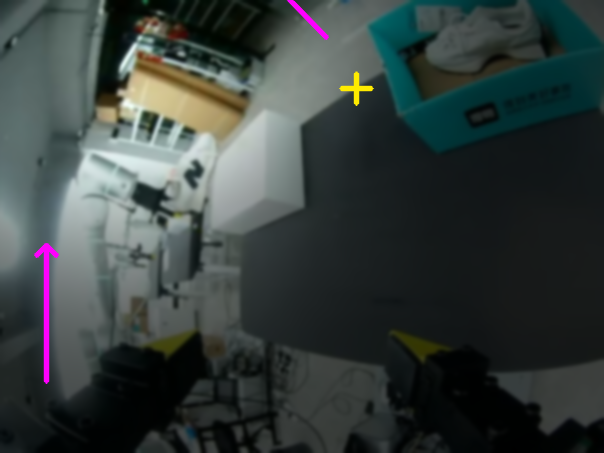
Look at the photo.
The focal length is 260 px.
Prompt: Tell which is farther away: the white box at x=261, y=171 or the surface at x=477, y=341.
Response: white box at x=261, y=171

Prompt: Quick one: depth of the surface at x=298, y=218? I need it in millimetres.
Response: 759

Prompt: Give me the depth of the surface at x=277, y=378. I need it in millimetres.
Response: 1871

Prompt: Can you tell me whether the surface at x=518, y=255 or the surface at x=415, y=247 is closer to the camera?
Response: surface at x=518, y=255

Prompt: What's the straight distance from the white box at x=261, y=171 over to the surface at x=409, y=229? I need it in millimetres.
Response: 412

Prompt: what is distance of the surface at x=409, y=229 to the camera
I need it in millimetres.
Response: 480

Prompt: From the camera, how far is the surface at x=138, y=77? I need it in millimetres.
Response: 2392

